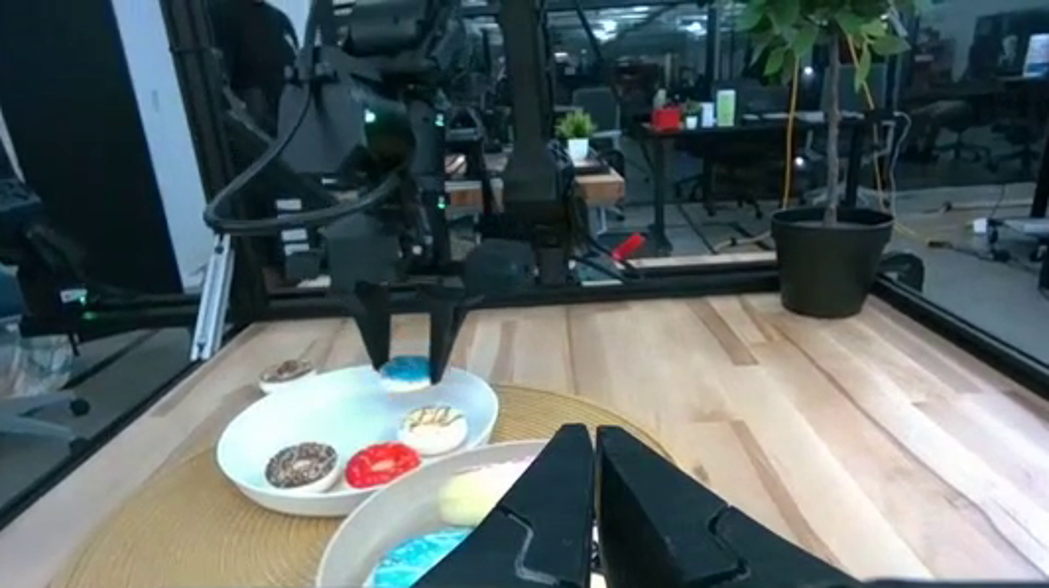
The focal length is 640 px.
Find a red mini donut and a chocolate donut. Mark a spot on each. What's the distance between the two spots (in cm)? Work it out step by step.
Red mini donut: pixel (384, 461), depth ≈ 40.8 cm
Chocolate donut: pixel (302, 463), depth ≈ 41.8 cm
Gap in the image plane ≈ 5.7 cm
Depth gap = 41.8 − 40.8 = 1.0 cm
Straight-line distance = √(gap in the image plane² + depth gap²) = √(5.7² + 1.0²) = 5.8 cm
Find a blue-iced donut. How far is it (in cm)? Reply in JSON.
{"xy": [390, 573], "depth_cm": 28.4}
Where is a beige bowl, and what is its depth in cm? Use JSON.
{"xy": [398, 514], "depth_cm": 35.2}
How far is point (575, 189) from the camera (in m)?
0.71
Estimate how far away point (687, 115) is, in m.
3.60
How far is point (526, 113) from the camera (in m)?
0.64
